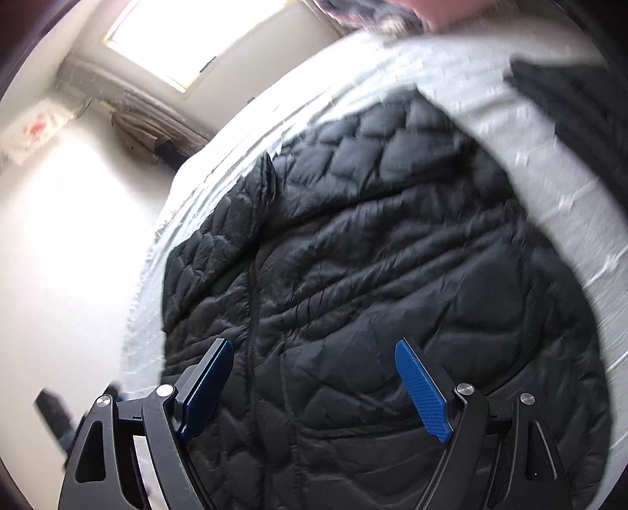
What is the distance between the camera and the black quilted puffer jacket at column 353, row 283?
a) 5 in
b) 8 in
b)
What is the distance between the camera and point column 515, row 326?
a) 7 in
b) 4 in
b)
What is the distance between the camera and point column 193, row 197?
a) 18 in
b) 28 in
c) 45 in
b)
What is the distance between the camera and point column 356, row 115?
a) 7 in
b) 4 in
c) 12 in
c)
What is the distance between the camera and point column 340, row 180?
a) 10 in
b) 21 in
a)
